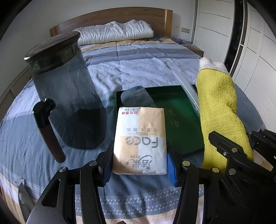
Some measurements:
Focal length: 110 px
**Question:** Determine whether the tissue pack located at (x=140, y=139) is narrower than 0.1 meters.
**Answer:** Yes

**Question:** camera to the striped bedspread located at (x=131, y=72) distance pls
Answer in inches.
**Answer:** 17.3

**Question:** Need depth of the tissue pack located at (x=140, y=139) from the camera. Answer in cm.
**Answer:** 9.4

